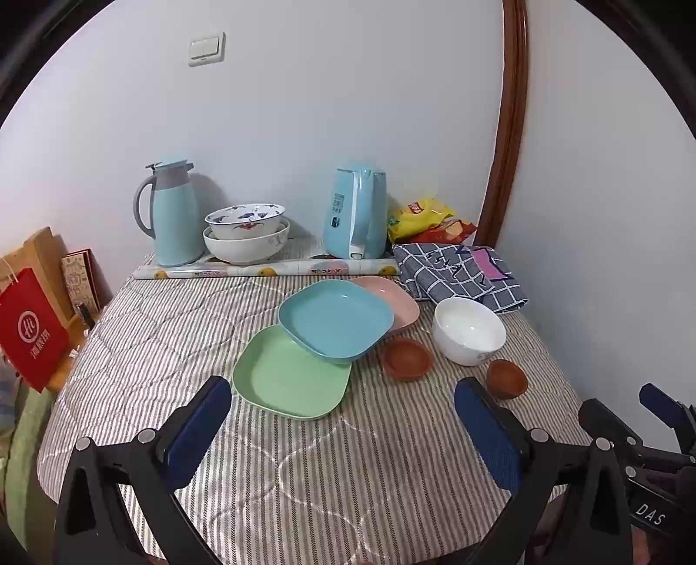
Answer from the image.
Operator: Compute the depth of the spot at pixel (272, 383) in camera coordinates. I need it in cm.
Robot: 33
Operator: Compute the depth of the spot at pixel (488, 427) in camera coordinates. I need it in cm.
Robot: 8
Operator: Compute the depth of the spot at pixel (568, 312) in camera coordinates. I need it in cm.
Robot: 46
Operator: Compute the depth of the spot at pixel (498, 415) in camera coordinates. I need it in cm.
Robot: 7
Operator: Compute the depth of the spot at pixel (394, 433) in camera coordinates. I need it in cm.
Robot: 29
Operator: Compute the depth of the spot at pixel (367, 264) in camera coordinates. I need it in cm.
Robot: 54
